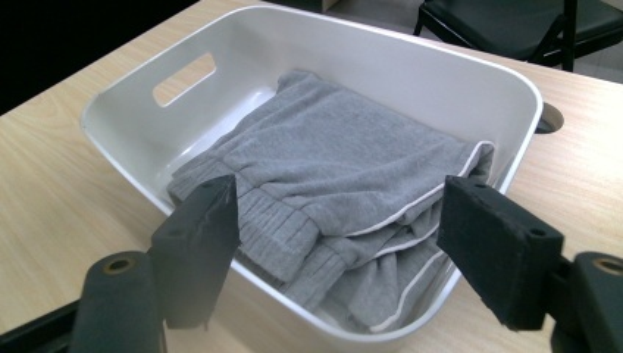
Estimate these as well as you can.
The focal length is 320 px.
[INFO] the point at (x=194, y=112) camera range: 13in
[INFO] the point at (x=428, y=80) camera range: 10in
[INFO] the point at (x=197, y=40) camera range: 11in
